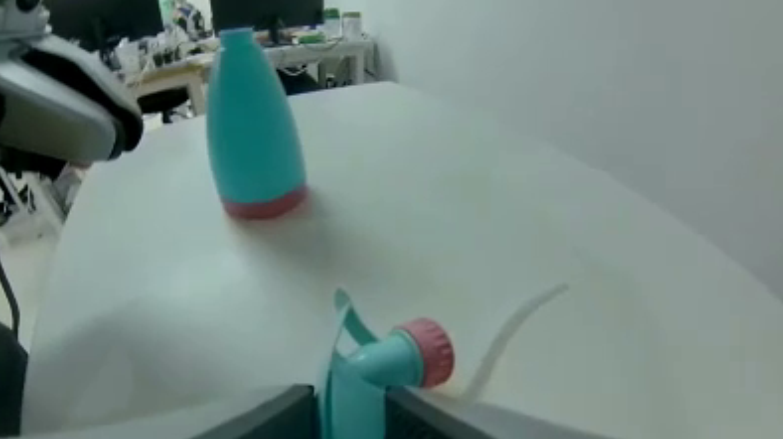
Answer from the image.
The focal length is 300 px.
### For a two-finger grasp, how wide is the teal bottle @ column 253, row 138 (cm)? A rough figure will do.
7

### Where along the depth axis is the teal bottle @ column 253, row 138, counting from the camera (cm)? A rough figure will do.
22

